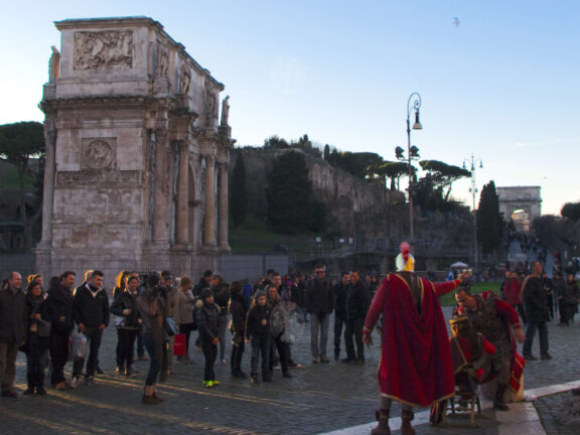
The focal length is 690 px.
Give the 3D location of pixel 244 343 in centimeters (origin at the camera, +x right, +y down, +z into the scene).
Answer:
(-73, 201, 1106)

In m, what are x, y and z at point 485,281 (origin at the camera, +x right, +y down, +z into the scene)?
(11.48, 3.74, 40.56)

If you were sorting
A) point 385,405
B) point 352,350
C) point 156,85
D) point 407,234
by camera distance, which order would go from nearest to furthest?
point 385,405
point 352,350
point 156,85
point 407,234

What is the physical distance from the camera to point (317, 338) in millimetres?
13187

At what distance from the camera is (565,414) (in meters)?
6.85

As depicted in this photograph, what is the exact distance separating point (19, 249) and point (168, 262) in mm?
30481

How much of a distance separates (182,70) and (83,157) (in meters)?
6.29

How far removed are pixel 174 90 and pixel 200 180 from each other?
4.97 meters

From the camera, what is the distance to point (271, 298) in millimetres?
10703

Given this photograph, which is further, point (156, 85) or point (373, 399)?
point (156, 85)

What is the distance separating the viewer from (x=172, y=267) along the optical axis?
25859 mm

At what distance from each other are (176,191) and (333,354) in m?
16.2

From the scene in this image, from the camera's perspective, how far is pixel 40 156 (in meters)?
51.8

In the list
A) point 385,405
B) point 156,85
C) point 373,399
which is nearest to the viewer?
point 385,405

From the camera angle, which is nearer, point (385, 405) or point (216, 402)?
point (385, 405)

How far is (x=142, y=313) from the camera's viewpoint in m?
8.98

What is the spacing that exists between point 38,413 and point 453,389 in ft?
15.7

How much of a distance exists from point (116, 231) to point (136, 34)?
7422mm

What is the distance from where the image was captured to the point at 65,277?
9848 mm

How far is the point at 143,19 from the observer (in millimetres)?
25646

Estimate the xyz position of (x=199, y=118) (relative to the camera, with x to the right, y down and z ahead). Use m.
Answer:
(-4.12, -4.54, 31.39)

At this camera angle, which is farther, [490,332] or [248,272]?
[248,272]

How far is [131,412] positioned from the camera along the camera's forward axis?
806 centimetres
